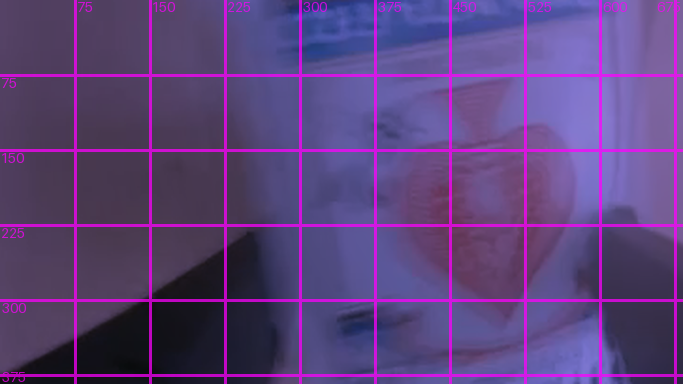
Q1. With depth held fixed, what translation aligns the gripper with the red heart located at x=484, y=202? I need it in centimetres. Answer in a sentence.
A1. Adjust 0.4 centimetres to the right and 1.3 centimetres up.

